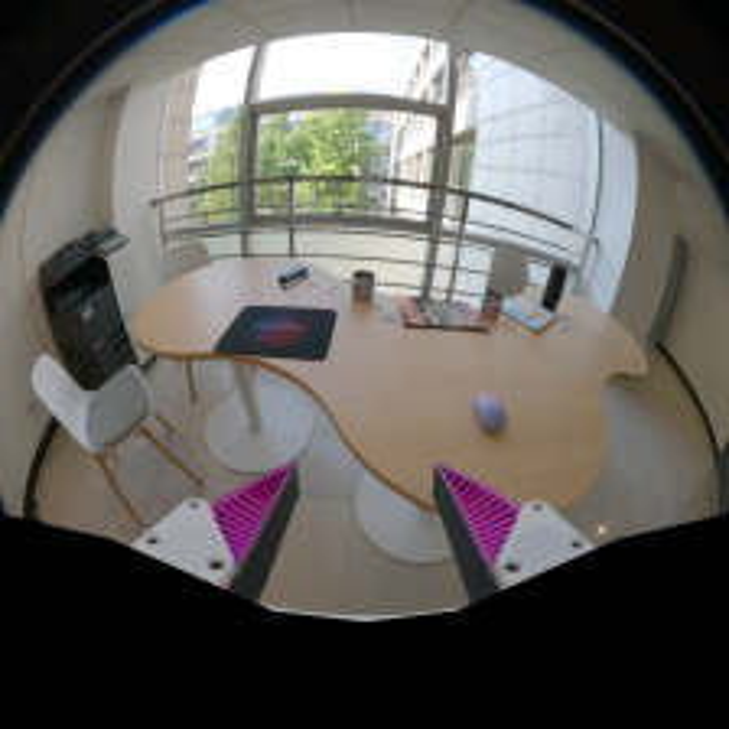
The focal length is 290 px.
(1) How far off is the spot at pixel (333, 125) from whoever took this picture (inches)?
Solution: Looking through the camera, the spot at pixel (333, 125) is about 59.2 in away.
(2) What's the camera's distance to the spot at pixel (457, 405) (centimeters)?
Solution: Seen from the camera, the spot at pixel (457, 405) lies at a depth of 56.4 cm.
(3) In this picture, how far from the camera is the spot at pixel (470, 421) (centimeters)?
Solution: The spot at pixel (470, 421) lies at roughly 52.9 cm from the camera.
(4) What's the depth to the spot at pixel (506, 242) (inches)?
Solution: The camera is separated from the spot at pixel (506, 242) by 80.3 in.
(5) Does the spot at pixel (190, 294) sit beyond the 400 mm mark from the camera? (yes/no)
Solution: Yes
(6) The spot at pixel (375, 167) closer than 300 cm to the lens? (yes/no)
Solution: Yes
